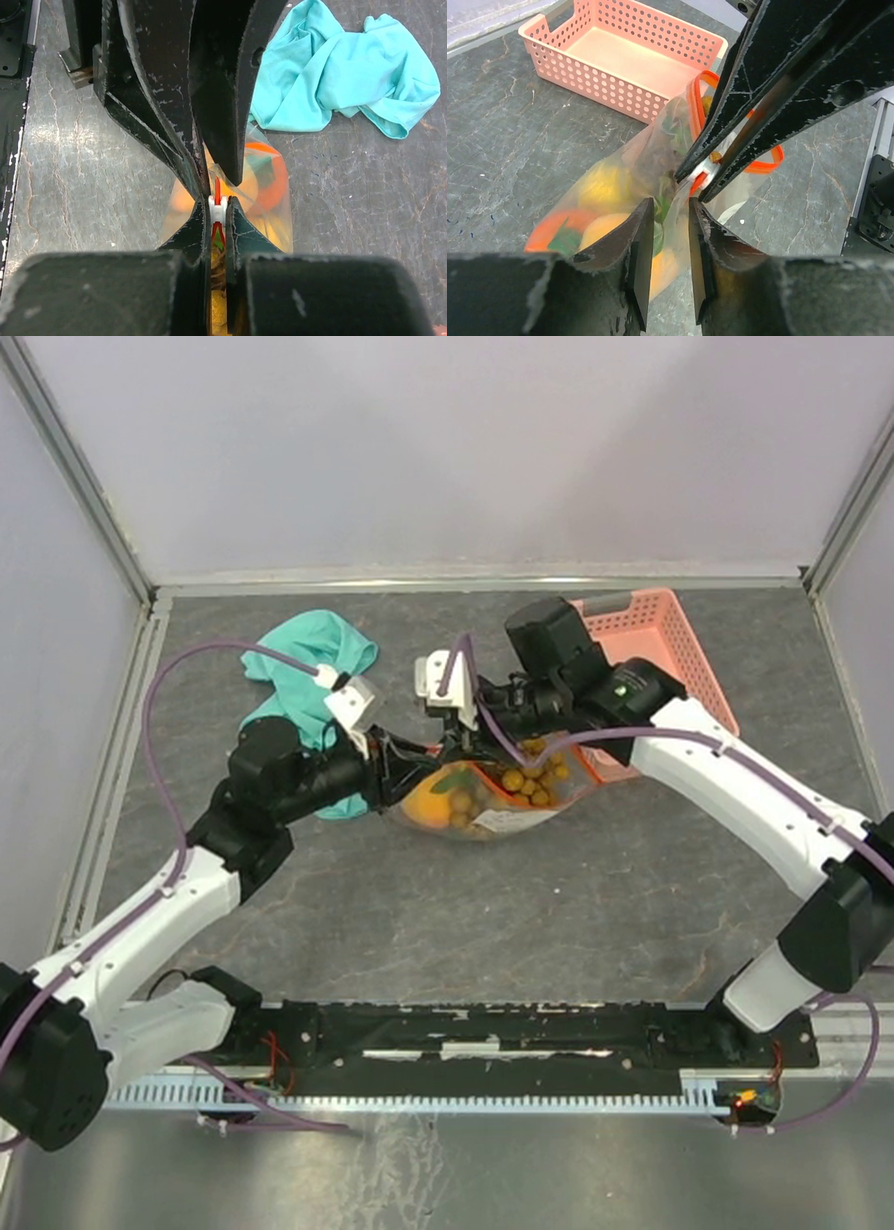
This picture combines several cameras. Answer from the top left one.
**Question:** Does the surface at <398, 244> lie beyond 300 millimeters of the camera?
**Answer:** yes

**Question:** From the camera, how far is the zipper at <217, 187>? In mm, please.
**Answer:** 146 millimeters from the camera.

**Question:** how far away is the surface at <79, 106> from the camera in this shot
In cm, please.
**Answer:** Close to 37.1 centimeters.

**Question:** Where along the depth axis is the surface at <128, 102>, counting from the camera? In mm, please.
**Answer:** 133 millimeters or so.

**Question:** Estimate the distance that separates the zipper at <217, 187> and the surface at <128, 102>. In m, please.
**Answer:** It comes to 0.062 meters.

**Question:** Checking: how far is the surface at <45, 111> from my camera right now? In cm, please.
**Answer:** The depth is 36.2 centimeters.

